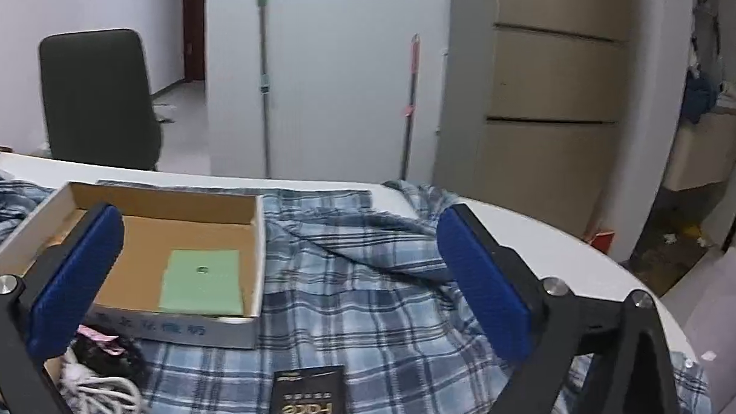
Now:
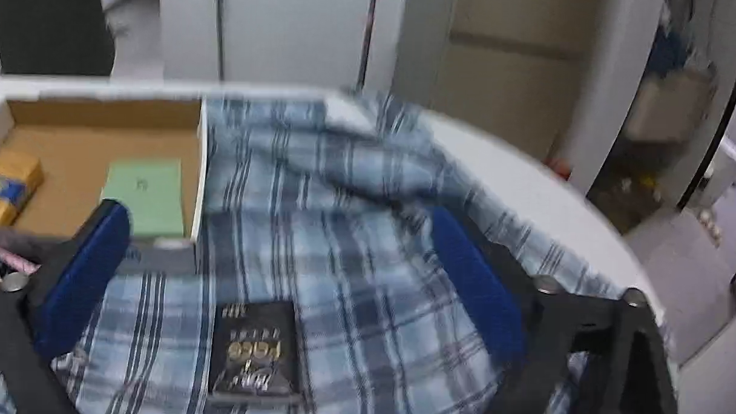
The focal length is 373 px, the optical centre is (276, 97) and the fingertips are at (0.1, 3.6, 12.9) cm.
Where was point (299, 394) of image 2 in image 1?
out of view
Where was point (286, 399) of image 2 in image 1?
out of view
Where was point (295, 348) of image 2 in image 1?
[343, 409]
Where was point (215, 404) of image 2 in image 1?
out of view
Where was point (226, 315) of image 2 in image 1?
[281, 379]
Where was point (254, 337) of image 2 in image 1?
[306, 399]
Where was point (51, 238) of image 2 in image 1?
[119, 312]
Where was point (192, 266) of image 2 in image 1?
[249, 341]
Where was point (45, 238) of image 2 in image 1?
[113, 312]
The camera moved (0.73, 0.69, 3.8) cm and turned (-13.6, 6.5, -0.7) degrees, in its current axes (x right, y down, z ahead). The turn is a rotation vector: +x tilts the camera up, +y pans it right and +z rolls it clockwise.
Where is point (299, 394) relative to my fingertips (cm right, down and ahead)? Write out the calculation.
Match in image 1: out of view, so can't triangulate
Depth ≈ 14.7 cm
Right of the camera ≈ 1.2 cm
Down from the camera ≈ 15.4 cm
Offset = (right, down, depth) − fingertips = (1.2, 15.4, 14.7) − (0.1, 3.6, 12.9) = (1.1, 11.8, 1.8) cm
Between the fingers? no
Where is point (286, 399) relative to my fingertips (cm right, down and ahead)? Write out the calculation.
Match in image 1: out of view, so can't triangulate
Depth ≈ 14.7 cm
Right of the camera ≈ 0.5 cm
Down from the camera ≈ 15.8 cm
Offset = (right, down, depth) − fingertips = (0.5, 15.8, 14.7) − (0.1, 3.6, 12.9) = (0.4, 12.2, 1.8) cm
Between the fingers? no
